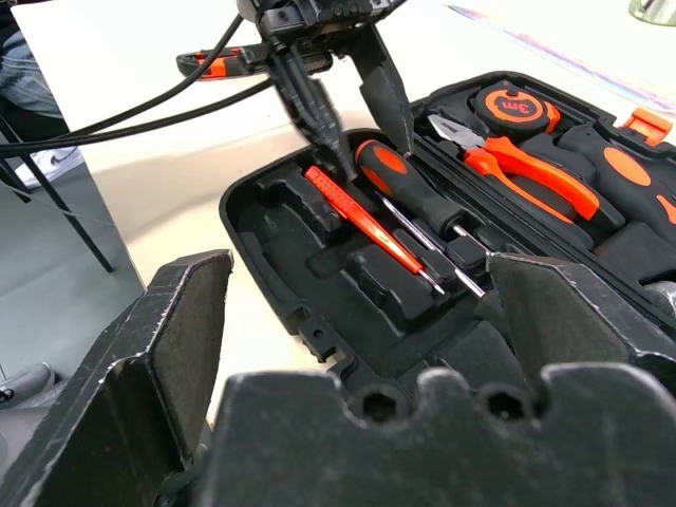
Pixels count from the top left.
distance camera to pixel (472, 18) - 48.4 centimeters
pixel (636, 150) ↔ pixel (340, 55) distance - 21.3 centimeters
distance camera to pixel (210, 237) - 26.8 centimeters
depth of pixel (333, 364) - 21.0 centimeters
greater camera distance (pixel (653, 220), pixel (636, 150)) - Pixel (636, 150)
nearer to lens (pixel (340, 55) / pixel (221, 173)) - Pixel (340, 55)
